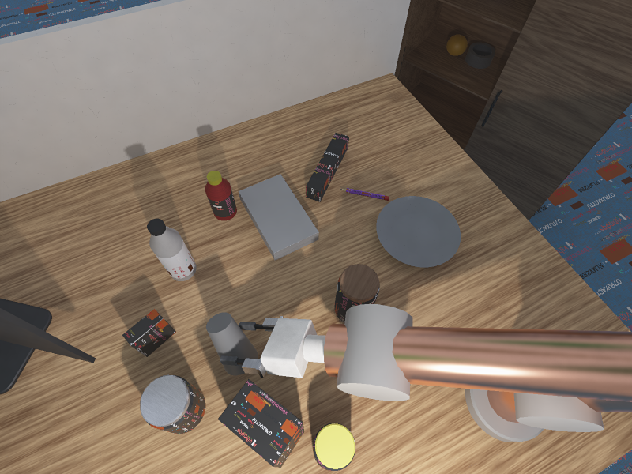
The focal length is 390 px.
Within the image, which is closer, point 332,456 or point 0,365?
point 332,456

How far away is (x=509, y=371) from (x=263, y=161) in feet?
2.474

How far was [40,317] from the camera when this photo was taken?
0.794 meters

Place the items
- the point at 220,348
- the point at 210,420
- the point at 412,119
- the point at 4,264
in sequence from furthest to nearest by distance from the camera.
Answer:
the point at 412,119 > the point at 4,264 > the point at 210,420 > the point at 220,348

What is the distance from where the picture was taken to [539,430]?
0.679 meters

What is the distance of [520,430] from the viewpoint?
2.226 feet

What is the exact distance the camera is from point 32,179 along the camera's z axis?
0.944 metres

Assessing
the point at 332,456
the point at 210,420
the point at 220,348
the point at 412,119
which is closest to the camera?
the point at 332,456

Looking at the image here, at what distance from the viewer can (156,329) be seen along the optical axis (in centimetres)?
73.0

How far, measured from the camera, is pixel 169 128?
1007 millimetres

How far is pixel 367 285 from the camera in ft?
2.302

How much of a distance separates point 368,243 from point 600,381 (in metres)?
0.521

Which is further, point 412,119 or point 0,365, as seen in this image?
point 412,119

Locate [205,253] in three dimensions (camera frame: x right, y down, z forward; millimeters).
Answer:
(-251, 37, 887)

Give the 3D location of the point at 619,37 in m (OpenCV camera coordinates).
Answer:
(0.862, -0.566, 1.113)

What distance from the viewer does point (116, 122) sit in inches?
36.44

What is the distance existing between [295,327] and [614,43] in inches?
48.67

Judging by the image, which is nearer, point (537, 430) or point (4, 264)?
point (537, 430)

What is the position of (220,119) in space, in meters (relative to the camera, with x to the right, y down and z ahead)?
(-0.257, -0.317, 1.060)

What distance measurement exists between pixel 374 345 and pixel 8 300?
2.514ft

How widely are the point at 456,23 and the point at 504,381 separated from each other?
1.638 metres

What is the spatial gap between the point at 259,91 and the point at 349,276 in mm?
607

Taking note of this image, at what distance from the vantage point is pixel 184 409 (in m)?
0.616
